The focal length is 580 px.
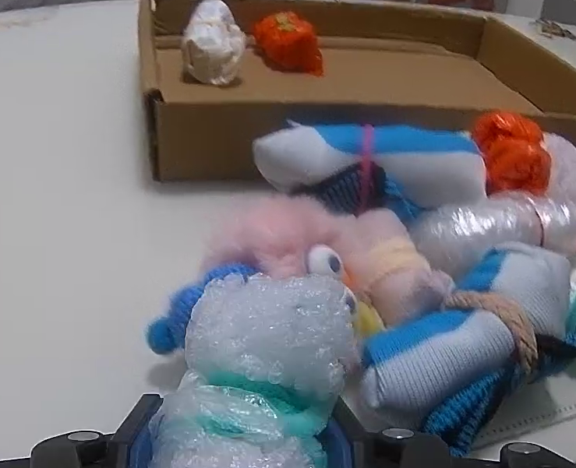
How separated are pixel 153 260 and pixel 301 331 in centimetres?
13.1

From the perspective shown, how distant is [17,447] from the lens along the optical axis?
163mm

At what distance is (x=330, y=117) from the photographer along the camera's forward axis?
29.1 cm

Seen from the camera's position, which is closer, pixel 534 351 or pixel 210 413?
pixel 210 413

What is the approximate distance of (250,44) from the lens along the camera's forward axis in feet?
1.529

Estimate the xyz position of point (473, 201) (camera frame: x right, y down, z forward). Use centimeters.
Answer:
(7.9, -1.5, 24.4)

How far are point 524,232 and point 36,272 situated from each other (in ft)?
0.669

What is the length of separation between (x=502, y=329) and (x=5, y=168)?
263 mm

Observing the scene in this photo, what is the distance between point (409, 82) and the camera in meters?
0.444

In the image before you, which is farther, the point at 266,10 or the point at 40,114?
the point at 266,10

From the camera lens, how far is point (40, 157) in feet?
1.018

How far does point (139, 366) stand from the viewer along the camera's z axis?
198 millimetres

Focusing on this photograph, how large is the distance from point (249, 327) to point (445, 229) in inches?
4.86

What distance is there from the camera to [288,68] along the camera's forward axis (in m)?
0.435

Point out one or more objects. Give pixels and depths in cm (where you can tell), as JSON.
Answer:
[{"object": "blue-and-white striped sock roll", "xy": [362, 147], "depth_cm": 25.0}, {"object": "white wrapped roll", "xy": [213, 43], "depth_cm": 38.0}, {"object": "small orange parcel", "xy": [288, 41], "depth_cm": 42.2}, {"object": "cardboard box", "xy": [403, 115]}]

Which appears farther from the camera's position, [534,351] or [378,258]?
[378,258]

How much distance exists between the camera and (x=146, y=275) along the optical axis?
0.780ft

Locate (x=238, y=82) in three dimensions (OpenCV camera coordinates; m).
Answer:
(-0.033, -0.107, 0.406)
